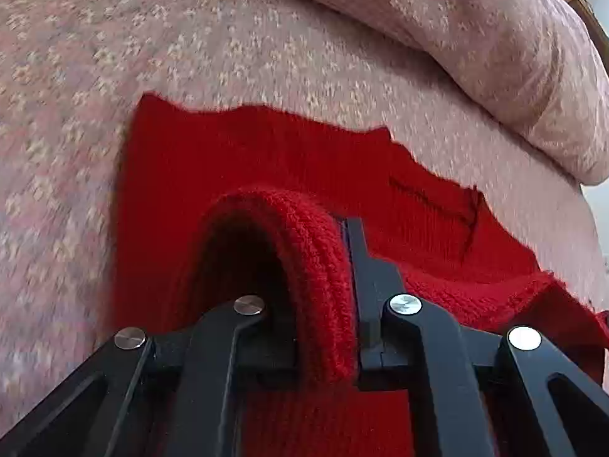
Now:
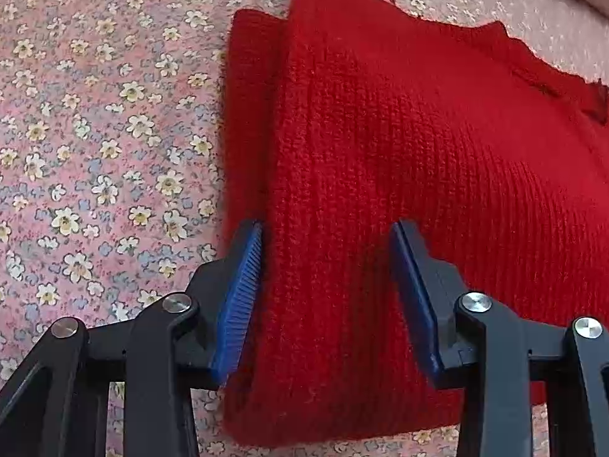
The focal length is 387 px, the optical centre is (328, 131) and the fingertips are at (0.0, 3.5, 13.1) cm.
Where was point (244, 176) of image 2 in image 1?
[133, 251]
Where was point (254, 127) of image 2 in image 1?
[149, 205]
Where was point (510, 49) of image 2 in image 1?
[390, 155]
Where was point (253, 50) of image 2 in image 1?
[154, 130]
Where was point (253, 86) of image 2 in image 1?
[151, 164]
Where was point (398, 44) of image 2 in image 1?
[283, 144]
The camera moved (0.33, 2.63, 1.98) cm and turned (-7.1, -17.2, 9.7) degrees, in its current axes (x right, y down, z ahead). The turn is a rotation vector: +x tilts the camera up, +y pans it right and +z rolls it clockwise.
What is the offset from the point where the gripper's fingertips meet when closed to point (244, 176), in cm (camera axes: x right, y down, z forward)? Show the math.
Same point in image 1: (133, 251)
Lens distortion: too large to triangulate
Estimated depth: about 14.2 cm
Right of the camera = (x - centre x) * depth / focal length = (244 - 328) * 14.2 / 387 = -3.1 cm
Down from the camera = (y - centre y) * depth / focal length = (176 - 131) * 14.2 / 387 = 1.7 cm
Offset = (right, down, depth) - fingertips = (-3.1, 1.7, 14.2) - (0.0, 3.5, 13.1) = (-3.1, -1.8, 1.1) cm
If I closed now, would that point be between the fingertips? no
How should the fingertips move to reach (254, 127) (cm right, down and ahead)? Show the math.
Same point in image 1: (149, 205)
Lens distortion: too large to triangulate
Estimated depth: about 15.0 cm
Right of the camera = (x - centre x) * depth / focal length = (254 - 328) * 15.0 / 387 = -2.9 cm
Down from the camera = (y - centre y) * depth / focal length = (127 - 131) * 15.0 / 387 = -0.2 cm
Offset = (right, down, depth) - fingertips = (-2.9, -0.2, 15.0) - (0.0, 3.5, 13.1) = (-2.9, -3.7, 1.9) cm
If I closed now, would that point be between the fingertips? no
